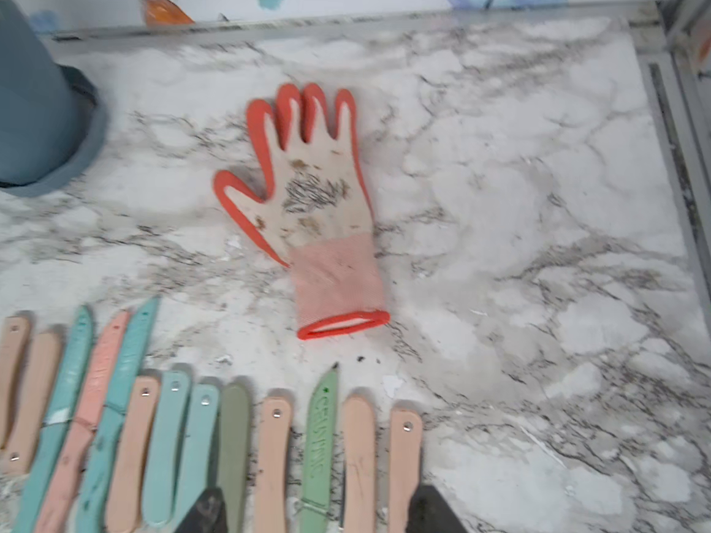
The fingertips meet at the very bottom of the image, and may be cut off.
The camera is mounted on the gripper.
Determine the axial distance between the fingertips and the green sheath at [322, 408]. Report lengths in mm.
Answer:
The green sheath at [322, 408]: 155 mm.
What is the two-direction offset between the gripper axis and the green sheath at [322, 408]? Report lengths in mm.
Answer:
Move 10 mm to the right and 115 mm down.
